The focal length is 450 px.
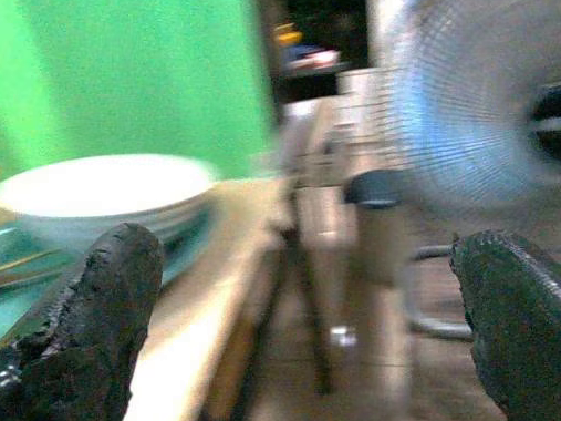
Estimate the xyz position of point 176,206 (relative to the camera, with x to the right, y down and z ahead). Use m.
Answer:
(-0.075, -0.003, 0.322)

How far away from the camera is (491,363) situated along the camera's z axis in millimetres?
84

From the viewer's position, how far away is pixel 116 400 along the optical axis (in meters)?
0.07

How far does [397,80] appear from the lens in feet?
1.98

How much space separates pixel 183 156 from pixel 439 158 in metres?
0.35

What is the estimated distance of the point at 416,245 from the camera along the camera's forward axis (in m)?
0.79

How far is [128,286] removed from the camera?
0.263 ft

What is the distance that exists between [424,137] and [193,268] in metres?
0.40

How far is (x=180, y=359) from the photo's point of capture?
266 mm

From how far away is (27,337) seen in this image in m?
0.06

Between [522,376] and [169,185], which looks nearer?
[522,376]

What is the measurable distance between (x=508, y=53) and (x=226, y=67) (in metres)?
0.33

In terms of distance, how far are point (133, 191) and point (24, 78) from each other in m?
0.25

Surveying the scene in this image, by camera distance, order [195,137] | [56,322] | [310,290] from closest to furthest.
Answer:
[56,322], [195,137], [310,290]

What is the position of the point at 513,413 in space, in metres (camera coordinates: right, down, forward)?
(0.041, 0.036, 0.079)

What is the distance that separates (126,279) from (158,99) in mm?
441

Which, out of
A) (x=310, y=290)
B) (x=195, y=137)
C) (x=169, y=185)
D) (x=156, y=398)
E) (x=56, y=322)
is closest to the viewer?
(x=56, y=322)

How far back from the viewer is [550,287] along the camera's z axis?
2.75 inches

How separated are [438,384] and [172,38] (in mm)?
536

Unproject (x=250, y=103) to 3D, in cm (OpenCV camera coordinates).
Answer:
(-3.1, -11.1, 46.8)

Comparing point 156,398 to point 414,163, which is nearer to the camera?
point 156,398

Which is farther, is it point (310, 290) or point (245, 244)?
point (310, 290)

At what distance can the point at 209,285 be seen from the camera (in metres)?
0.33
